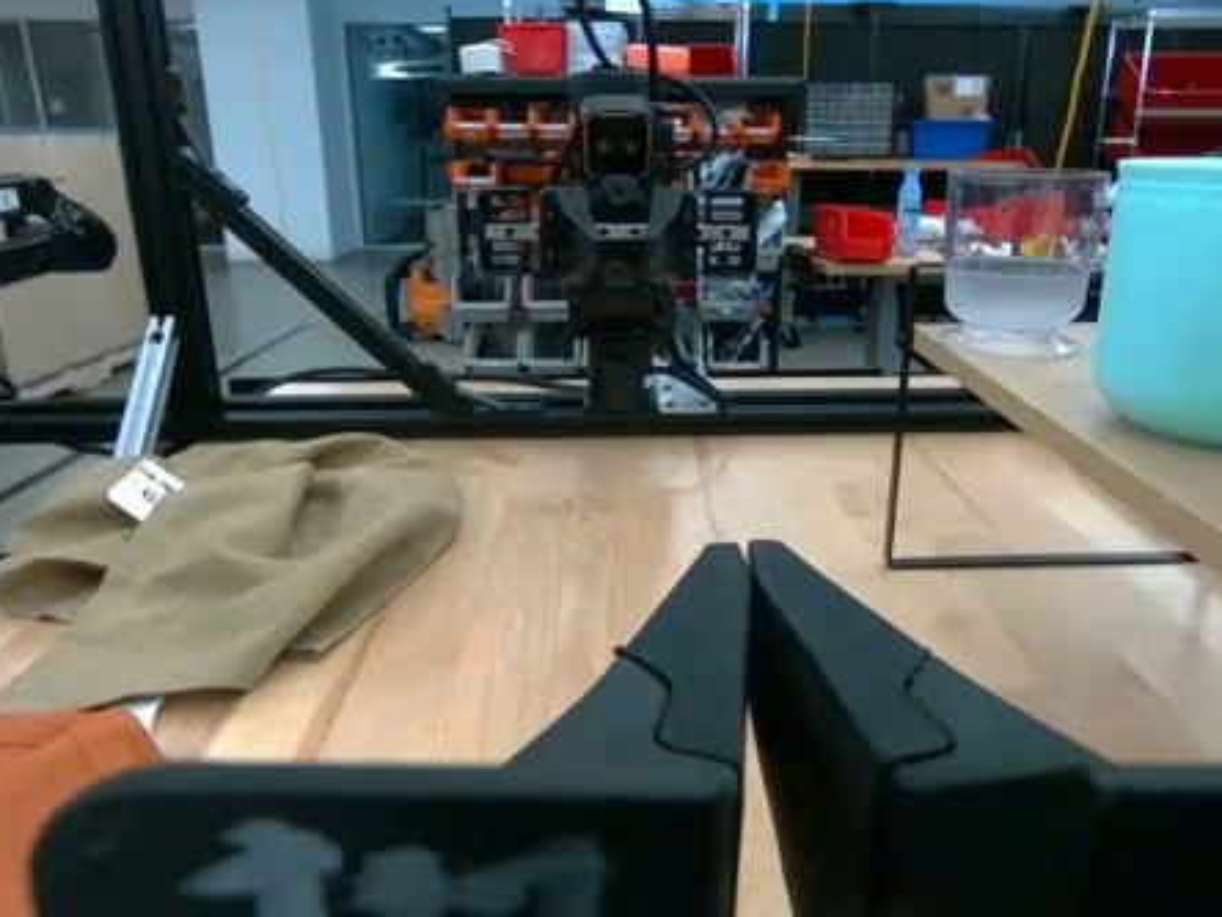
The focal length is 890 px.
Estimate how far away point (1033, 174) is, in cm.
41.1
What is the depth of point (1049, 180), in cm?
40.9
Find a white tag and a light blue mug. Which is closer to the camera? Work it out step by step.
White tag: pixel (138, 491), depth ≈ 57.9 cm
Light blue mug: pixel (1204, 271), depth ≈ 27.5 cm
Depths: 27.5 < 57.9
Closer to the camera: light blue mug
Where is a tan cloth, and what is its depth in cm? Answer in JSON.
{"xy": [304, 527], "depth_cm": 54.6}
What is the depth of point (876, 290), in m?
2.599
